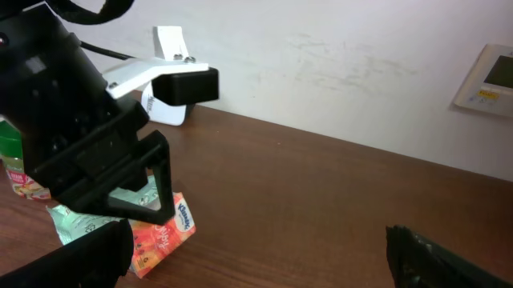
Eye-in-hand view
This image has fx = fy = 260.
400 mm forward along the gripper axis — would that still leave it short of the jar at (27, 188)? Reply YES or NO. NO
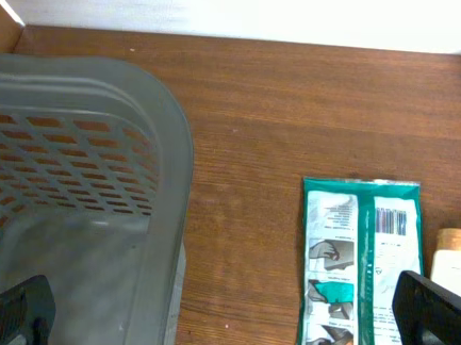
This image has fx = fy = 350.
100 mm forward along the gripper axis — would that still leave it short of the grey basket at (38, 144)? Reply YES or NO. YES
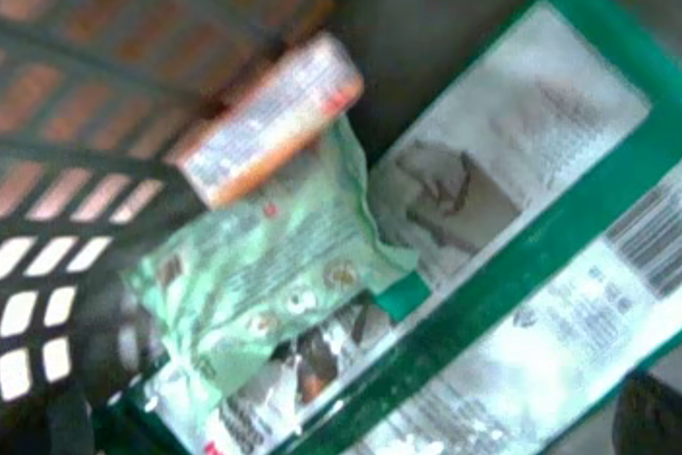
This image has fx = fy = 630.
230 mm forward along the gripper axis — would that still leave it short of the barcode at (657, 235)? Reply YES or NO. NO
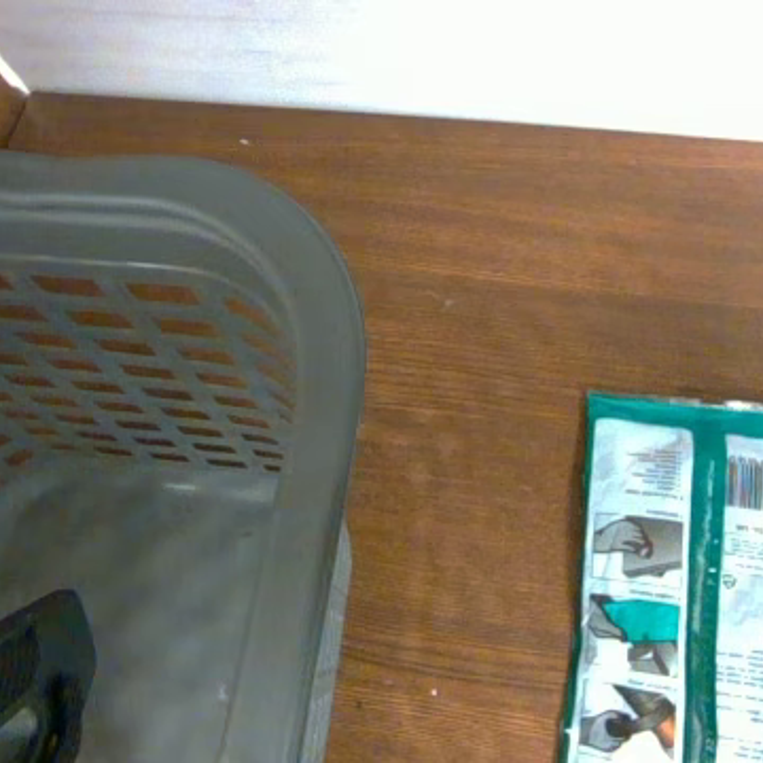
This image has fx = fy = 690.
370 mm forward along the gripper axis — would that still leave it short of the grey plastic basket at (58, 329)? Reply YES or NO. NO
